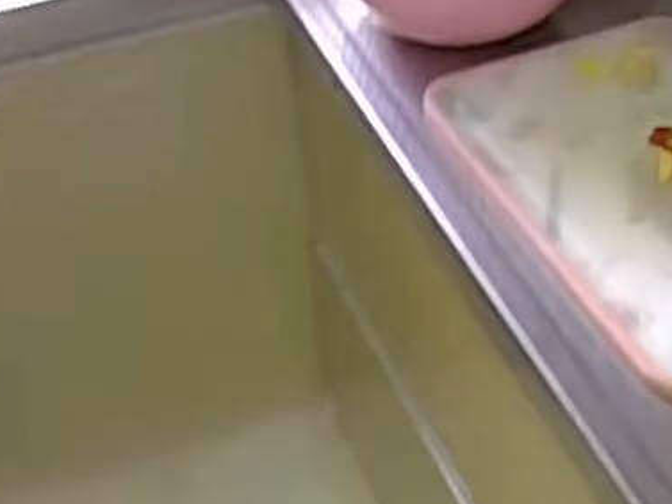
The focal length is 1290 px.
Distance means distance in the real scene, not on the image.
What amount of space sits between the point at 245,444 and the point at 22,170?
0.427 meters

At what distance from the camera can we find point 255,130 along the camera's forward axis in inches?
60.18

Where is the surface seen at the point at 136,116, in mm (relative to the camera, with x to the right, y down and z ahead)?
(-235, -161, 1535)

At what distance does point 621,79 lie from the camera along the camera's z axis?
3.261ft

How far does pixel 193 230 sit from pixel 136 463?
0.301 metres

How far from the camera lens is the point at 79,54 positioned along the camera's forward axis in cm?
147.5

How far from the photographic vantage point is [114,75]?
4.924 ft

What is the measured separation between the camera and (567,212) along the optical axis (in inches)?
35.23

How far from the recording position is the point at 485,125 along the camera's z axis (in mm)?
971

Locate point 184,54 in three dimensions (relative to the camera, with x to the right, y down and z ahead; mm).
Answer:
(-173, -228, 1487)

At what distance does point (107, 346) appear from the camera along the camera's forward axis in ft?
5.308

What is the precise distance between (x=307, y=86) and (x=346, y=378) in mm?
418

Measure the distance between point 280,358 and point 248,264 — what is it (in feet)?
0.400

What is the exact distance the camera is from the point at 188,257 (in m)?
1.597

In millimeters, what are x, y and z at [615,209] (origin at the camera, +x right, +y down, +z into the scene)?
(197, -30, 894)

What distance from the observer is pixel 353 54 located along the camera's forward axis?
105.5 centimetres
